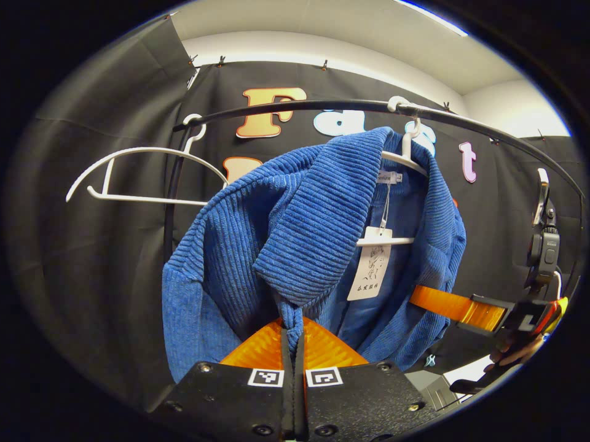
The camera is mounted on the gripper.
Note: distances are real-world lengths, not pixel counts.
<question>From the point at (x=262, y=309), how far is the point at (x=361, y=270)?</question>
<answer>approx 10.8 centimeters</answer>
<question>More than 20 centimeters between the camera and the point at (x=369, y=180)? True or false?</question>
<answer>false</answer>
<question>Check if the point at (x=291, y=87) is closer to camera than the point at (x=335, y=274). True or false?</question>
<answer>false</answer>
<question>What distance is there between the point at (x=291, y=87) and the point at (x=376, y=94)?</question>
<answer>~39.8 centimeters</answer>
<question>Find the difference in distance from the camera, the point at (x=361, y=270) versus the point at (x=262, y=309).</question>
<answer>Depth difference is 5.1 centimeters.</answer>
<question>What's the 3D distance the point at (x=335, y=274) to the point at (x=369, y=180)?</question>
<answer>I'd say 7.0 centimeters.</answer>
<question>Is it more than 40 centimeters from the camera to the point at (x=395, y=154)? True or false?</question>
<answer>false</answer>
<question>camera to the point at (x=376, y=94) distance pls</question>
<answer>68.4 centimeters from the camera.</answer>
